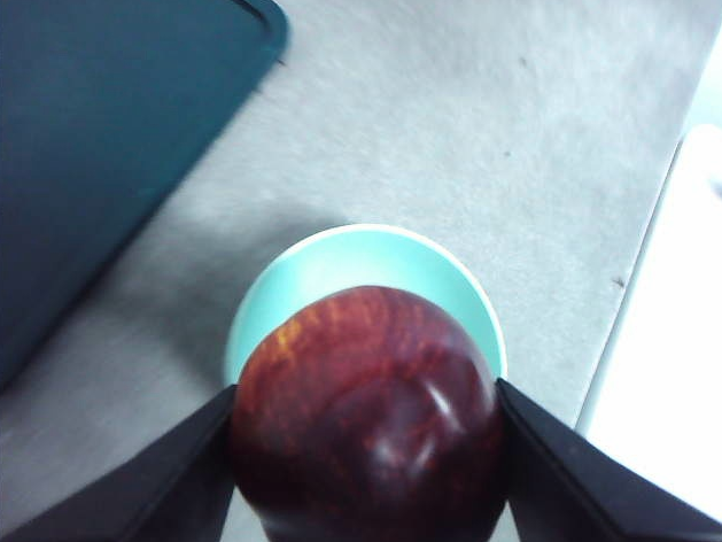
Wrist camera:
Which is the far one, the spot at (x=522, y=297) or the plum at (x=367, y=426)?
spot at (x=522, y=297)
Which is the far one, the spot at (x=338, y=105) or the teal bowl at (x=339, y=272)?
spot at (x=338, y=105)
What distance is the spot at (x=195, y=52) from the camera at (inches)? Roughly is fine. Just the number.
12
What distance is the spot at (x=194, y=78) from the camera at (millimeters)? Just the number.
291
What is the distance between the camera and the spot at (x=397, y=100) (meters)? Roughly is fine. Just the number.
0.33
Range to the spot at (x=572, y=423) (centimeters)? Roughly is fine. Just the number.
29
